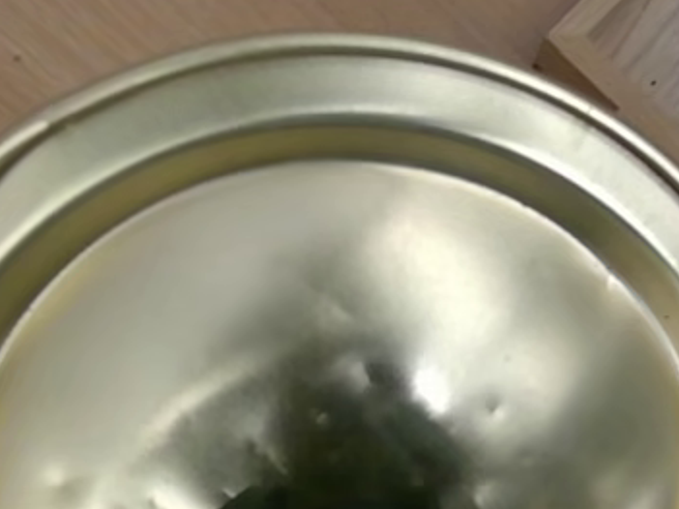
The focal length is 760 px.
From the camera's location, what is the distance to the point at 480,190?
12.1 cm

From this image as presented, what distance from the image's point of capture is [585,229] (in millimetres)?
120

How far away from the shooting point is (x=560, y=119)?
117mm

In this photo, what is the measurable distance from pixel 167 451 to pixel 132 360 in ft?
0.05

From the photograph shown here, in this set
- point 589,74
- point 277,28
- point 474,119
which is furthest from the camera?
point 277,28

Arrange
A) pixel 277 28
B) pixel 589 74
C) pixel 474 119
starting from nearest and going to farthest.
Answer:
pixel 474 119
pixel 589 74
pixel 277 28

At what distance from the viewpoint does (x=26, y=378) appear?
4.94 inches

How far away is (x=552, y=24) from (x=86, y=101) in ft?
0.53

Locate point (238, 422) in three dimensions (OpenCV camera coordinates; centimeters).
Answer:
(-1.6, 2.8, 12.4)

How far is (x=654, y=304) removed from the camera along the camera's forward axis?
0.396 feet

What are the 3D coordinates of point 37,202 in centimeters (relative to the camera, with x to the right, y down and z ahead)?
(-4.5, -0.7, 12.0)

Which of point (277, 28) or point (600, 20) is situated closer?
point (600, 20)

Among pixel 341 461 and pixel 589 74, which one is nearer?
pixel 341 461

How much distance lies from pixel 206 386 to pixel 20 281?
32 millimetres

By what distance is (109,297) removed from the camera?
4.88 inches

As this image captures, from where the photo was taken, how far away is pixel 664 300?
0.394ft

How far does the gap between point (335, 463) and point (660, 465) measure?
2.18 inches

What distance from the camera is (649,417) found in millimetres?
121

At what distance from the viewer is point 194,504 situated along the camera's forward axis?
0.12 m

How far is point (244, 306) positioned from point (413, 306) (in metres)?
0.03

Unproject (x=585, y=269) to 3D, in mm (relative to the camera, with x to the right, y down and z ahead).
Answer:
(41, 2, 121)

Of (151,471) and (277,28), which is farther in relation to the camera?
(277,28)
